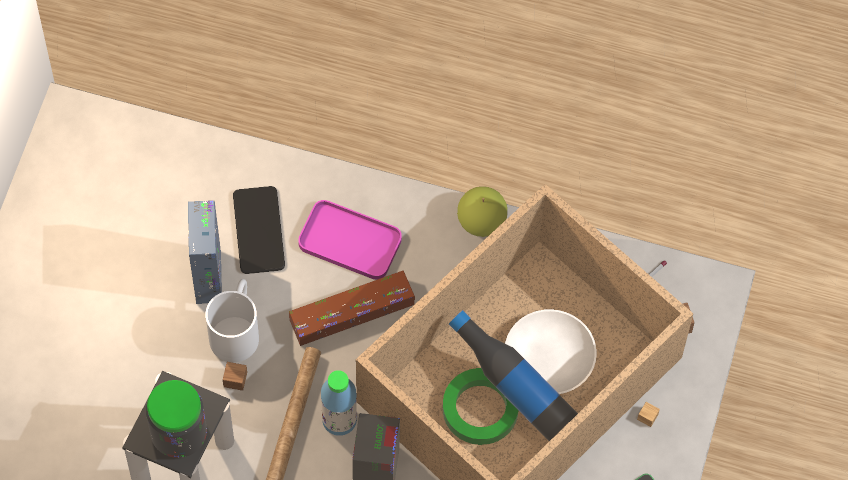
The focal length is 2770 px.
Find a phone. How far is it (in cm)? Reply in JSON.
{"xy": [258, 230], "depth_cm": 428.2}
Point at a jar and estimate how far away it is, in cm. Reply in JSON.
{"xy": [176, 419], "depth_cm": 387.6}
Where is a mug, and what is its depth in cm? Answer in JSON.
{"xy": [232, 324], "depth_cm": 422.0}
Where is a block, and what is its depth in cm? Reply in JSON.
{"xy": [648, 414], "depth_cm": 414.7}
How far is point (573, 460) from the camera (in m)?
4.121
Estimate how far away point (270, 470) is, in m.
4.103
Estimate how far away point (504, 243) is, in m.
4.148
